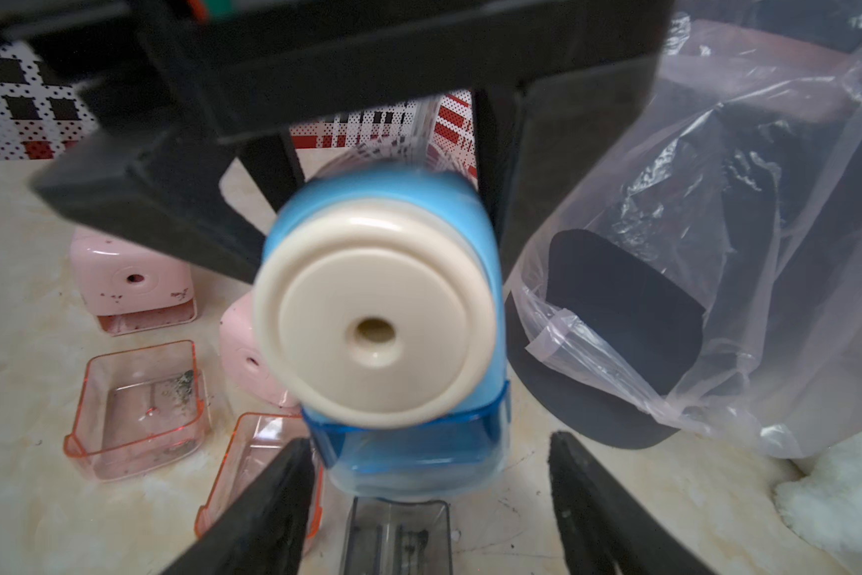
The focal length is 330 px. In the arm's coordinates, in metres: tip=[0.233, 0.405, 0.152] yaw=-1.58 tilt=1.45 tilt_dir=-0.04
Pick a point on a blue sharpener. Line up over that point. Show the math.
Blue sharpener: pixel (381, 314)
Going straight down, the gripper lands at: (429, 462)
Offset right in the image ≈ -0.024 m
Offset up in the image ≈ -0.003 m
Image right, in the arm's axes = (cos(yaw), sin(yaw)) = (cos(-1.58), sin(-1.58)) = (-0.009, -1.000)
Image up, in the arm's axes = (-sin(yaw), cos(yaw)) = (1.000, -0.009)
Move = offset right × image right + offset up × image up = -0.024 × (-0.009, -1.000) + (-0.003) × (1.000, -0.009) = (-0.003, 0.024) m
Target = tip + move = (0.233, 0.405) + (-0.003, 0.024) = (0.230, 0.429) m
Distance to move = √((-0.003)² + 0.024²) = 0.024 m
Lined up before the move (within 0.02 m)? 0.024 ≥ 0.02, so no
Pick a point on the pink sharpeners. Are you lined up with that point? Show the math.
Pink sharpeners: pixel (132, 278)
Going straight down, the gripper lands at: (429, 462)
Offset right in the image ≈ -0.174 m
Offset up in the image ≈ 0.119 m
Image right, in the arm's axes = (cos(yaw), sin(yaw)) = (cos(-1.58), sin(-1.58)) = (-0.009, -1.000)
Image up, in the arm's axes = (-sin(yaw), cos(yaw)) = (1.000, -0.009)
Move = offset right × image right + offset up × image up = -0.174 × (-0.009, -1.000) + 0.119 × (1.000, -0.009) = (0.121, 0.173) m
Target = tip + move = (0.233, 0.405) + (0.121, 0.173) = (0.354, 0.578) m
Distance to move = √(0.121² + 0.173²) = 0.211 m
Lined up (within 0.02 m)? 0.211 ≥ 0.02, so no
